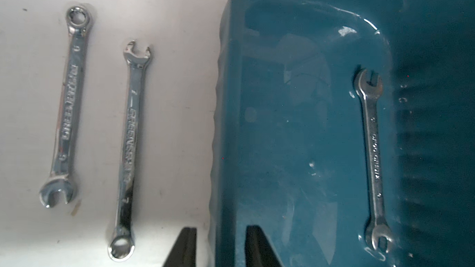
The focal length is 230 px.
What is the depth gap between the gripper fingertips and the small silver wrench @ (377, 231), along the approach direction only?
A: 0.9 inches B: 1.5 inches
=> B: 1.5 inches
Where does the small silver wrench @ (377, 231) sit laterally compared with the fingertips?
A: right 4.0 inches B: left 4.0 inches
=> A: right 4.0 inches
